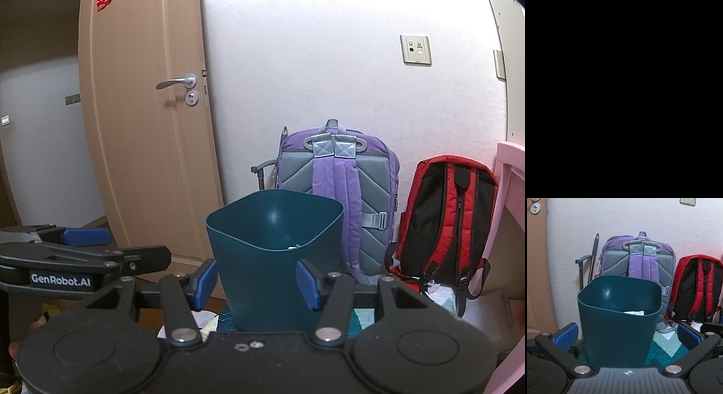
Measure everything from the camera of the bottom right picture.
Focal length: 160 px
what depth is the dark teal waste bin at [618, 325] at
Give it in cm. Around 35.6 cm.
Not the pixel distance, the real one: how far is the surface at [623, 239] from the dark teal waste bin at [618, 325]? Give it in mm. It's about 345 mm.
